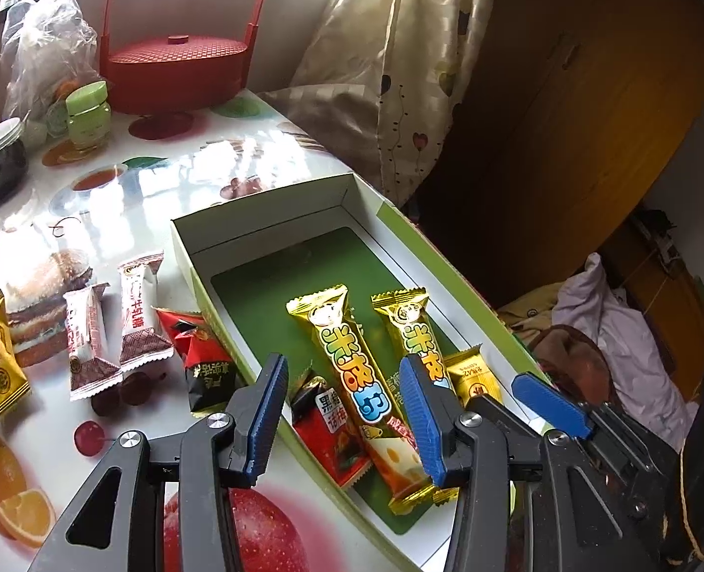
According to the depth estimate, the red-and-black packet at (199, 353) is 0.123 m from the camera.
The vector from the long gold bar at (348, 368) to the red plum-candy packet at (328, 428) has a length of 0.033 m.
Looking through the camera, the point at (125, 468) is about 0.049 m away.
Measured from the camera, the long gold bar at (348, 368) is 0.150 m away.
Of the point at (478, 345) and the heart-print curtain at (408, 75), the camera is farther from the heart-print curtain at (408, 75).
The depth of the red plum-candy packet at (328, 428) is 0.127 m.
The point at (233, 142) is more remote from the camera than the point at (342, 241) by 0.044 m.
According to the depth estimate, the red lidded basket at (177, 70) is 0.246 m from the camera.
